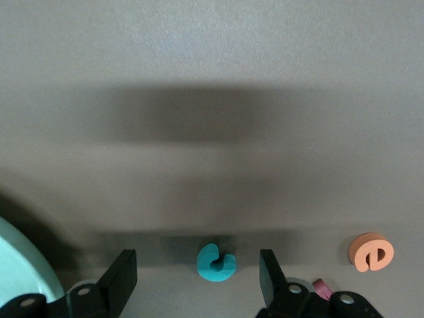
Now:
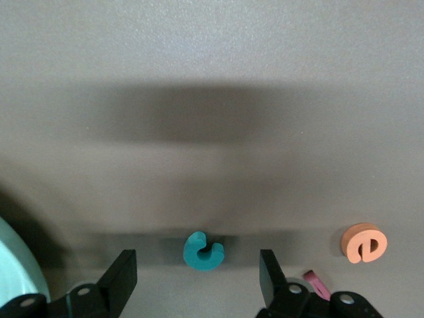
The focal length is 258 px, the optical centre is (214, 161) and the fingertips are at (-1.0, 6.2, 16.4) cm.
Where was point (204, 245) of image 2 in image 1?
[217, 257]
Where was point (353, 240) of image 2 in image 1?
[360, 250]
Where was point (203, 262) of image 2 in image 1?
[216, 272]
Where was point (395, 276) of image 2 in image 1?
[402, 284]
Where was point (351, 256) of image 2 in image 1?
[359, 265]
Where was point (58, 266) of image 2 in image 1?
[70, 267]
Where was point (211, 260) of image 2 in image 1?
[223, 271]
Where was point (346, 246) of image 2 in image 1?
[354, 256]
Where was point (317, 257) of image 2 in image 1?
[325, 265]
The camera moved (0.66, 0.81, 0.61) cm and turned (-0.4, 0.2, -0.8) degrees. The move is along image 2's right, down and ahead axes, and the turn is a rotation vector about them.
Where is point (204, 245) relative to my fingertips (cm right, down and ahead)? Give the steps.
Same point in image 1: (217, 257)
Lens distortion: small
Corrected for the turn = (217, 257) rotated by (0.4, -0.2, 0.8) degrees = (215, 255)
Shift in x = 215 - 204 = 11 px
Pixels from centre = 215 - 214 = 1 px
Depth = (focal length · move right - pixels from centre · move ahead) / shift = (258 · 0.66 - 1 · 0.61) / 11 = (170.28 - 0.61) / 11 = 169.67 / 11 = 15.4 cm
Right of the camera = (x - centre x) · depth / focal length = (204 - 214) · 15.4 / 258 = -0.6 cm
Down from the camera = (y - centre y) · depth / focal length = (245 - 161) · 15.4 / 258 = 5.0 cm
Offset = (right, down, depth) - fingertips = (-0.6, 5.0, 15.4) - (-1.0, 6.2, 16.4) = (0.4, -1.2, -1.0) cm
Between the fingers? maybe
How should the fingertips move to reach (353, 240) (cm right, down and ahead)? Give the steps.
Same point in image 1: (360, 250)
Lens distortion: small
Corrected for the turn = (360, 250) rotated by (0.4, -0.2, 0.8) degrees = (357, 250)
Shift in y = 250 - 240 = 10 px
Pixels from centre = 250 - 161 = 89 px
Depth = (focal length · move down - pixels from centre · move ahead) / shift = (258 · 0.81 - 89 · 0.61) / 10 = (208.98 - 54.29) / 10 = 154.69 / 10 = 15.5 cm
Right of the camera ≈ 8.5 cm
Down from the camera ≈ 4.8 cm
Offset = (right, down, depth) - fingertips = (8.5, 4.8, 15.5) - (-1.0, 6.2, 16.4) = (9.5, -1.4, -0.9) cm
Between the fingers? no
